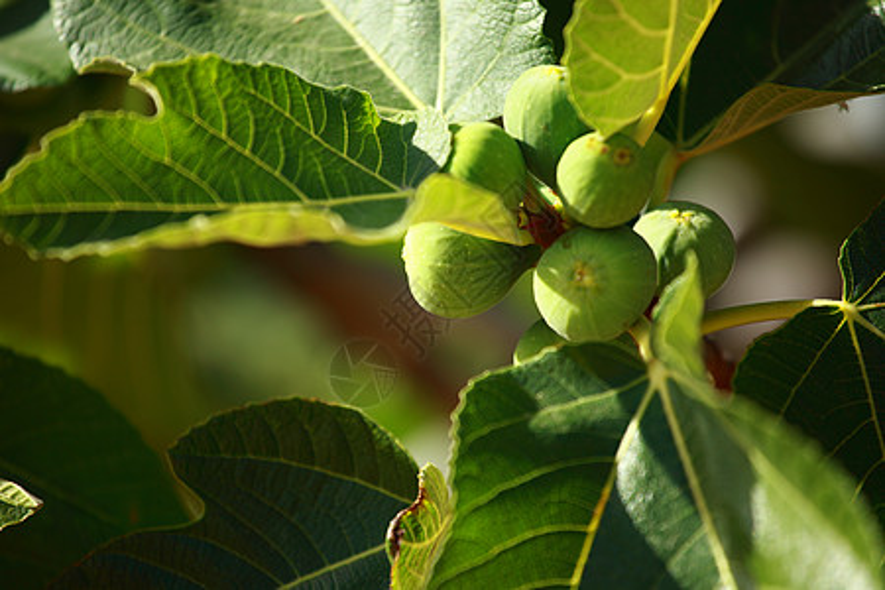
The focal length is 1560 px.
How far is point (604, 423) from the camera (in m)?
0.42
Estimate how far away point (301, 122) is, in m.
0.42
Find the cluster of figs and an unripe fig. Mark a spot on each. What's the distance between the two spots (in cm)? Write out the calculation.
Cluster of figs: at (565, 219), depth ≈ 44.3 cm
Unripe fig: at (461, 270), depth ≈ 43.2 cm
Offset in the image plane ≈ 3.3 cm
Depth offset = 44.3 − 43.2 = 1.1 cm
Total distance = √(offset in the image plane² + depth offset²) = √(3.3² + 1.1²) = 3.5 cm
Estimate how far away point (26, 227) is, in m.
0.38
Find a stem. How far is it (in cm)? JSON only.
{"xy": [758, 313], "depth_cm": 45.7}
